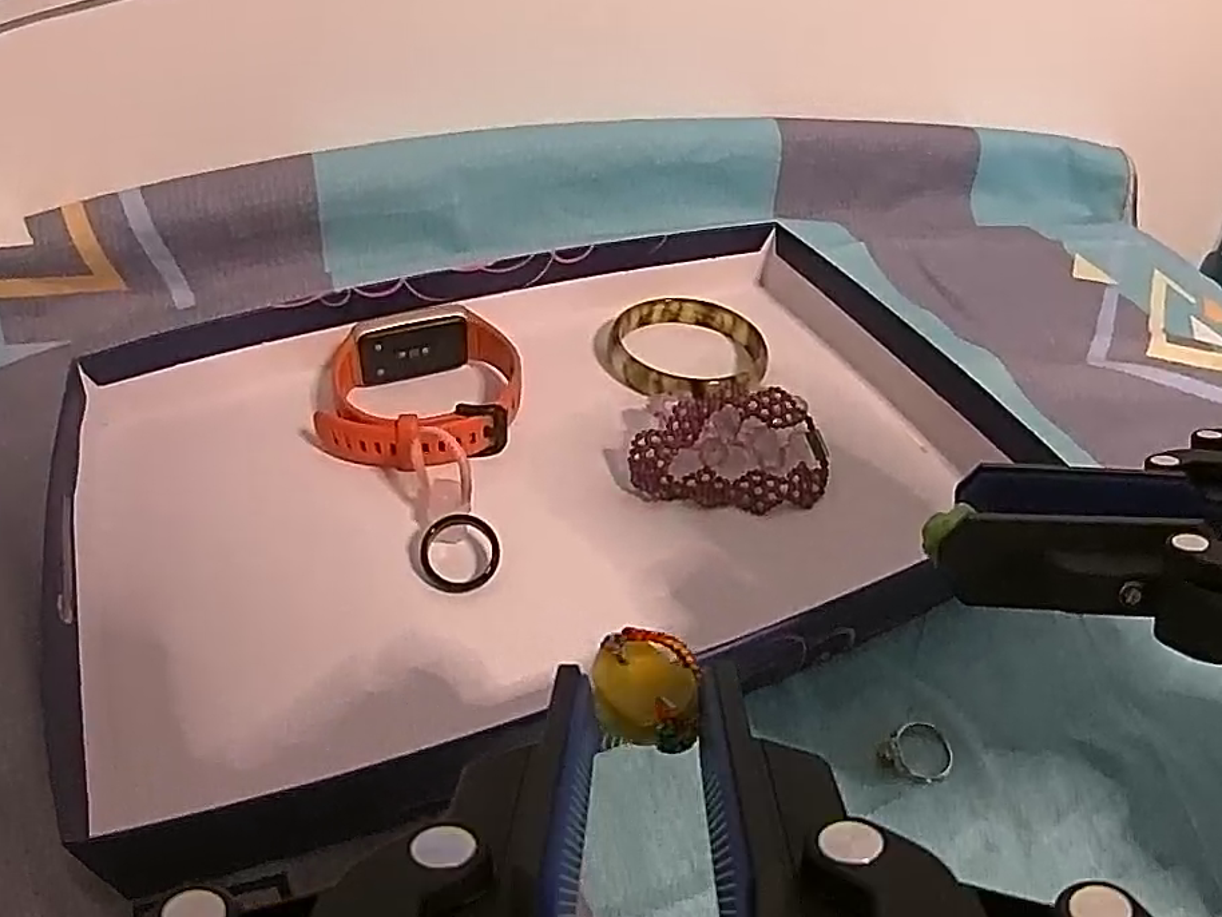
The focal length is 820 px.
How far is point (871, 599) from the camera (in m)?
0.206
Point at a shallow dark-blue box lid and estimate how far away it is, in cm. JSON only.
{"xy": [62, 554], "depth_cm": 18.6}
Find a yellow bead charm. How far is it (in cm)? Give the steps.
Pixel: (643, 703)
Edge pixels: (643, 746), (648, 630)
Span in the image = √((648 − 643)² + (746 − 630)²) = 116 px
Physical span ≈ 1.9 cm
Distance from the camera = focal length × physical span / span in the image = 820 × 1.9 / 116 = 13.4 cm
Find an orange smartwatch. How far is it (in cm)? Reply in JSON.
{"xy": [420, 389], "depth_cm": 28.8}
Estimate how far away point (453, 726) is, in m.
0.193
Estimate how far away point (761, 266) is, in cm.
36.5
